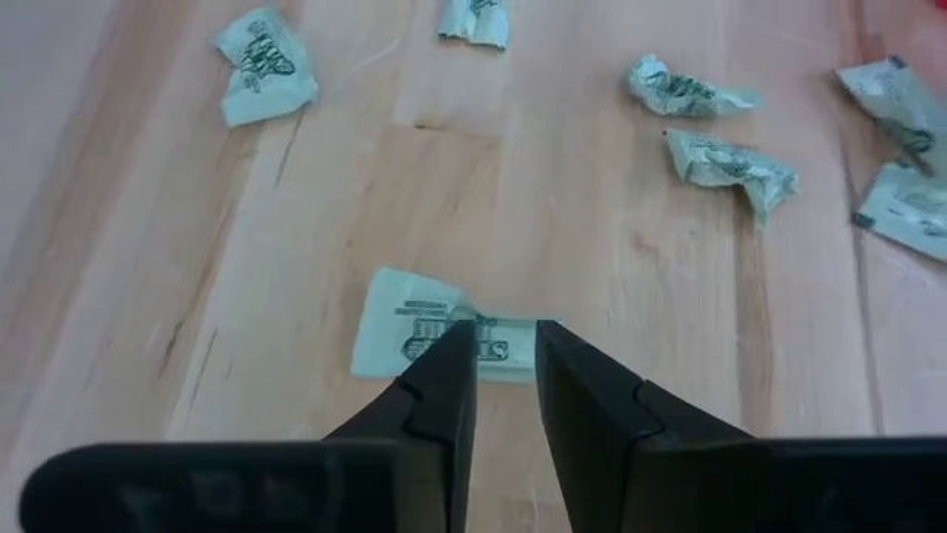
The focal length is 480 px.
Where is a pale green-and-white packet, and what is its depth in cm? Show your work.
Position in the image: (675, 95)
Opposite edges: (626, 74), (735, 113)
Size in the image = √((735 − 626)² + (113 − 74)²) = 116 px
Actual size ≈ 4.2 cm
Depth = focal length × actual size ÷ size in the image = 480 × 4.2 ÷ 116 = 17.4 cm
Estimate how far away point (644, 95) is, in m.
0.182
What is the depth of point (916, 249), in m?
0.169
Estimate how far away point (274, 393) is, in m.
0.151
